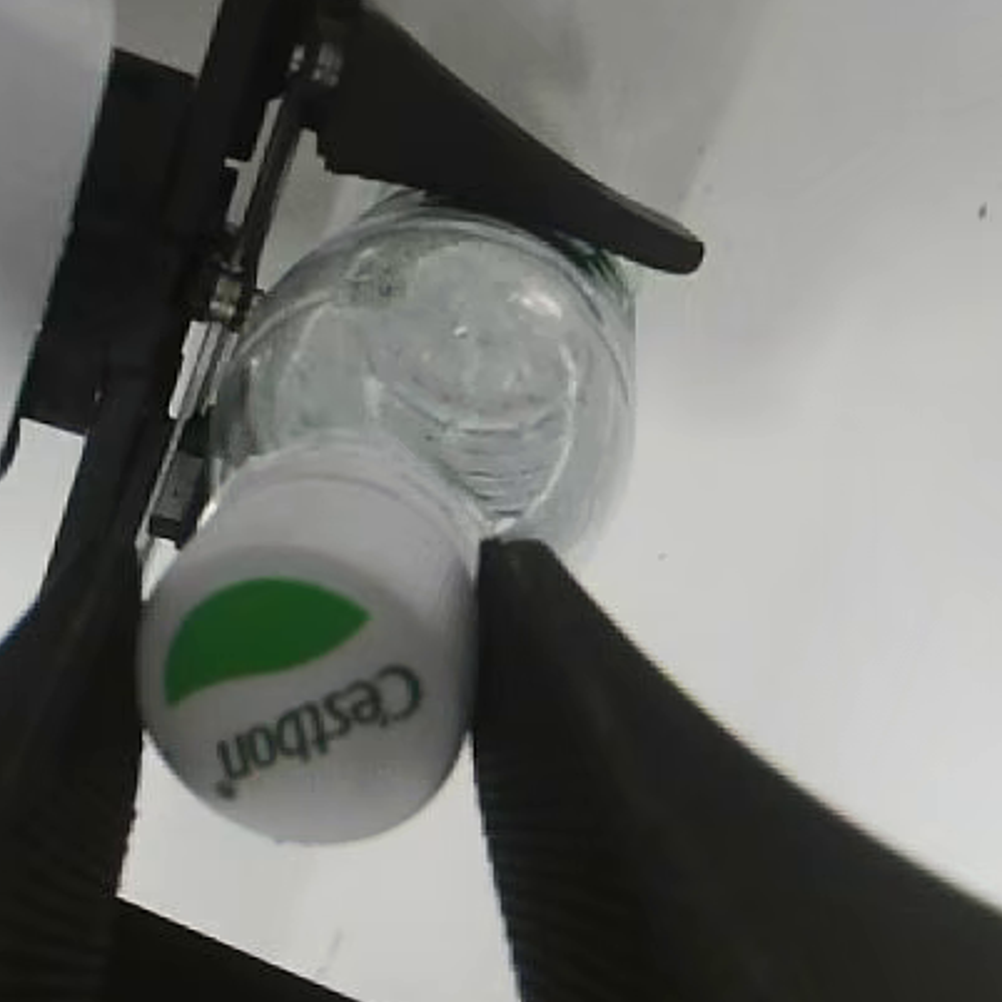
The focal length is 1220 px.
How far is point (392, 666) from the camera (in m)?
0.110
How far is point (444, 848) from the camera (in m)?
0.320
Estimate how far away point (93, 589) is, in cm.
10.5
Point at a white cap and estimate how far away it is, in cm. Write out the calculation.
Position in the image: (307, 674)
Edges: (299, 843), (314, 442)
Apparent size = sqrt((314 - 299)**2 + (843 - 442)**2) = 401 px
Physical size ~ 3.9 cm
Depth = focal length * physical size / apparent size = 1220 * 3.9 / 401 = 11.9 cm
